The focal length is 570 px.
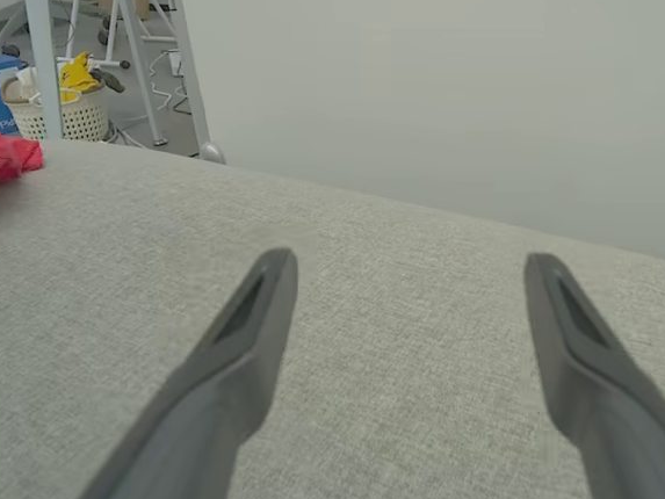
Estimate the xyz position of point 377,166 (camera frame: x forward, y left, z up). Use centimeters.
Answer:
(65.8, -5.4, 9.6)

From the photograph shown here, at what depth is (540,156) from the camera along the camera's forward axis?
1.733 ft

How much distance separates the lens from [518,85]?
1.665 feet

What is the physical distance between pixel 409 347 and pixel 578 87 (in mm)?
349

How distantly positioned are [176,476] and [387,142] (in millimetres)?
586

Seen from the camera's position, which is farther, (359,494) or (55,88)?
(55,88)

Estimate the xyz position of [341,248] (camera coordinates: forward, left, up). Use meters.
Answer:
(0.318, -0.006, 0.000)

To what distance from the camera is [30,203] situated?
39.8 centimetres

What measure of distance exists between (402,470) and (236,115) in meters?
0.643

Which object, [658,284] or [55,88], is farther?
[55,88]

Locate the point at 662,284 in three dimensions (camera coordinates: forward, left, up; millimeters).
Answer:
(280, -170, -19)

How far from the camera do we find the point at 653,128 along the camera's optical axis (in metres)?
0.455

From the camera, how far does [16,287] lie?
1.008 ft

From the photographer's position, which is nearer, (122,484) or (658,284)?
(122,484)

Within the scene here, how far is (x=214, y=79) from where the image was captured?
0.756m

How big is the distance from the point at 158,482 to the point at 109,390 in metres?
0.183

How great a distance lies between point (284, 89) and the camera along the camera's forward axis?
2.254 feet

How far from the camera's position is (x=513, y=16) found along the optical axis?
1.574 ft

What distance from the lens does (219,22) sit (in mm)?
698

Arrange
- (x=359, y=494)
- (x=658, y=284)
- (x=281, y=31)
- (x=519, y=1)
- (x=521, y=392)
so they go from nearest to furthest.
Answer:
1. (x=359, y=494)
2. (x=521, y=392)
3. (x=658, y=284)
4. (x=519, y=1)
5. (x=281, y=31)

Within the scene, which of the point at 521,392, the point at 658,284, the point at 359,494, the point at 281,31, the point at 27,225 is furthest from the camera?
the point at 281,31

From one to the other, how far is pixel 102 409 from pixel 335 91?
1.591 feet

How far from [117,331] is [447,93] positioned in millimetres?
405
